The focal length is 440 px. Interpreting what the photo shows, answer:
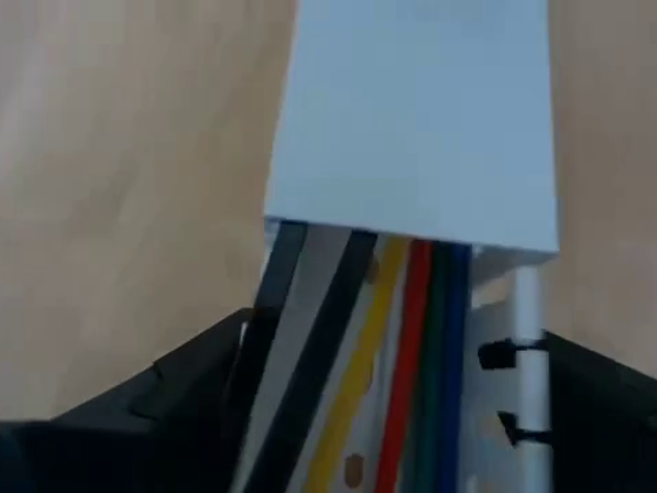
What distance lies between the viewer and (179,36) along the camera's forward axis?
0.472 feet

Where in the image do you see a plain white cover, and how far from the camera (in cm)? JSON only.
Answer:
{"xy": [419, 123], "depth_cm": 8.3}

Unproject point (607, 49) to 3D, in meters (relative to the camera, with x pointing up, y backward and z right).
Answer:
(0.068, -0.151, 0.096)

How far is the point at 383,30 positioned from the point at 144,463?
8.4 centimetres

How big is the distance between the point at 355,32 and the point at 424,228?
41 millimetres

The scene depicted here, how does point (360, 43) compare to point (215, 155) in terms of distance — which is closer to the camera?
point (360, 43)

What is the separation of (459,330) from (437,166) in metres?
0.04

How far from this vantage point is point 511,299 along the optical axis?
0.09 metres

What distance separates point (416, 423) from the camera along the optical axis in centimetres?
10.5

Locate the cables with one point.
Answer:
[419,363]

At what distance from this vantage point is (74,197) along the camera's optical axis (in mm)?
126

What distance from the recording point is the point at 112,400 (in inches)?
2.45

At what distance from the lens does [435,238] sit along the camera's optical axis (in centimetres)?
7.7

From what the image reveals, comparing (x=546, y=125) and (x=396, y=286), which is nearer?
(x=546, y=125)

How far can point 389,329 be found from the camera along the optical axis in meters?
0.11

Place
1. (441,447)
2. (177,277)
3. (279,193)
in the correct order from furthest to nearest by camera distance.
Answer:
(177,277) → (441,447) → (279,193)

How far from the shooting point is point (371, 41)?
0.09 metres

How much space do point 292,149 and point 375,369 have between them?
2.37 inches

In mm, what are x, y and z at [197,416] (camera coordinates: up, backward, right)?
(-26, -68, -20)
